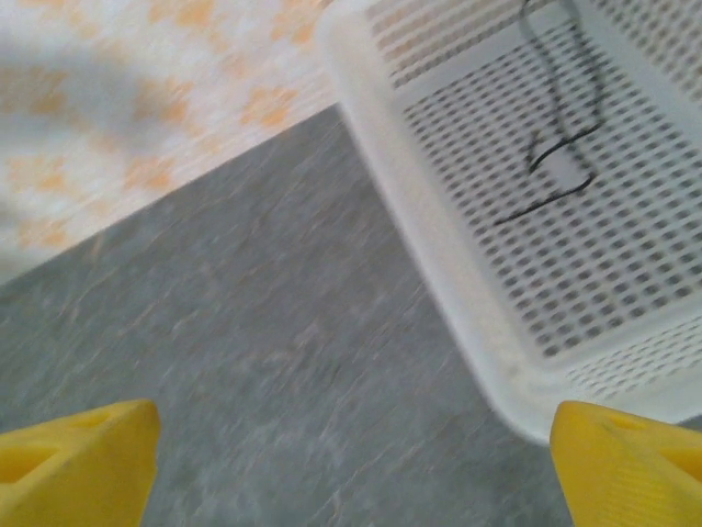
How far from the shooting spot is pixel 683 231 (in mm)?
299

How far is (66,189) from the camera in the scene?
0.424m

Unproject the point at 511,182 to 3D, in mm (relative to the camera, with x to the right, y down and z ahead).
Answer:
(127, -63, 348)

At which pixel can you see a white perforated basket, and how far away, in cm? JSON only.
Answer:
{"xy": [438, 253], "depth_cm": 24.7}

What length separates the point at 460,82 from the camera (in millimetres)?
394

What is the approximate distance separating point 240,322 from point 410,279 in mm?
161

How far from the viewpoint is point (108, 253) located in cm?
47.3

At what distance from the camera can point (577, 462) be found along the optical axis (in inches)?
3.30

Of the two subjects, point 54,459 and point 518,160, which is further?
point 518,160

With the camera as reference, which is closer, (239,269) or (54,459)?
(54,459)

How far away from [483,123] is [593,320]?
0.186 meters

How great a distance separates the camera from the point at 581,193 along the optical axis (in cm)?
32.9

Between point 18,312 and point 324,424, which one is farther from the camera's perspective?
point 18,312

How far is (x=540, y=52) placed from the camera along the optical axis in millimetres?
378

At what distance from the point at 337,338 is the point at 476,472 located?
144mm

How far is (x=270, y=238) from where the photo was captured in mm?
412

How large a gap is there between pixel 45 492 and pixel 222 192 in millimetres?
413

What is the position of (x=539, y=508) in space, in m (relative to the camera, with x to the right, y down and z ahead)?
(0.121, 0.164, 0.280)
